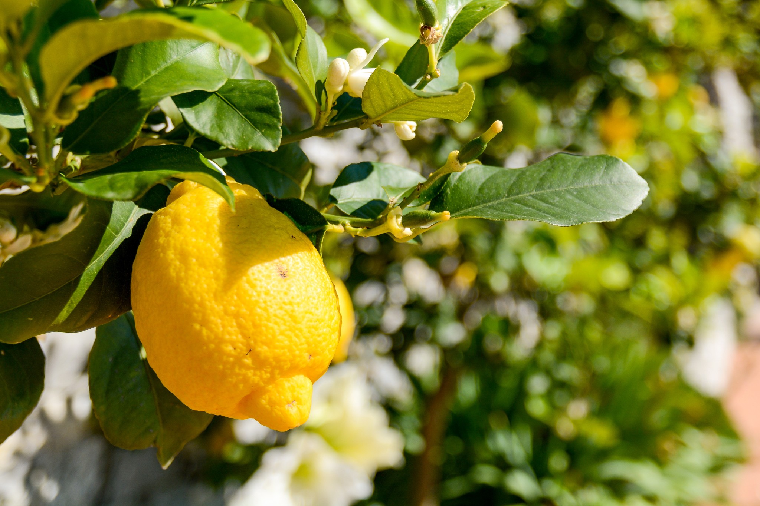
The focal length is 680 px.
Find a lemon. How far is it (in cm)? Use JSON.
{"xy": [234, 306], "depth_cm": 23.4}
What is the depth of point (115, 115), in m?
0.240
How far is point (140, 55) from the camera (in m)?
0.244
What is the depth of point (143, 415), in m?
0.307
